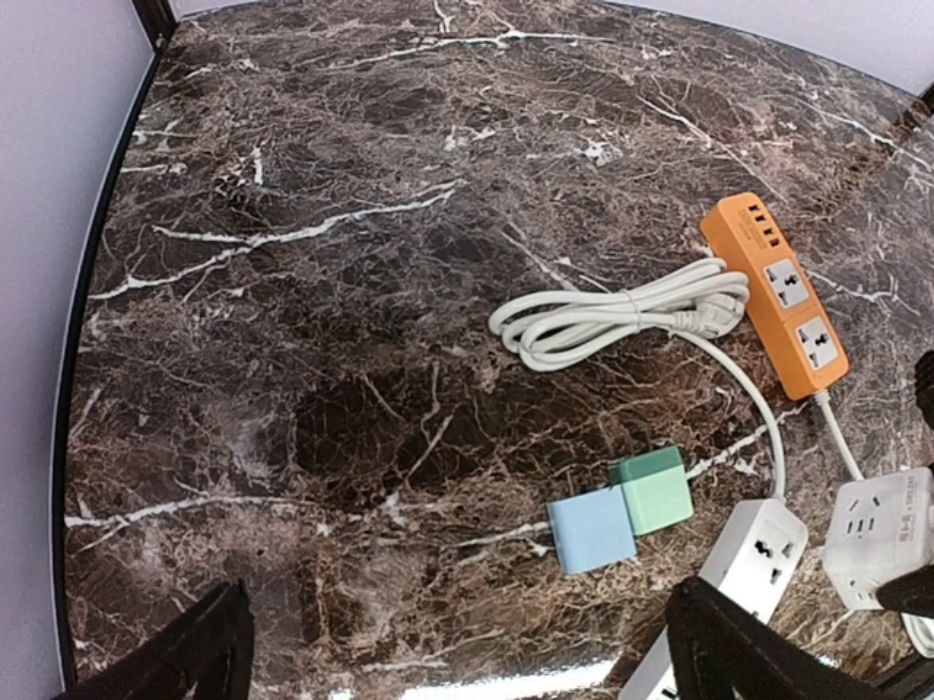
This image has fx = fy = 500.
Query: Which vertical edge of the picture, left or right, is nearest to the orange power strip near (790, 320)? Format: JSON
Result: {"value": "right"}
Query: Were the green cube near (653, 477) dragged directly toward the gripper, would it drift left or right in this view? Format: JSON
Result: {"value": "left"}
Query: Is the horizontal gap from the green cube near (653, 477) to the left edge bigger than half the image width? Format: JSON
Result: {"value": "yes"}
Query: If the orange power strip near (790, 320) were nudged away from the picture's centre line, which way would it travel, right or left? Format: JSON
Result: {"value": "right"}
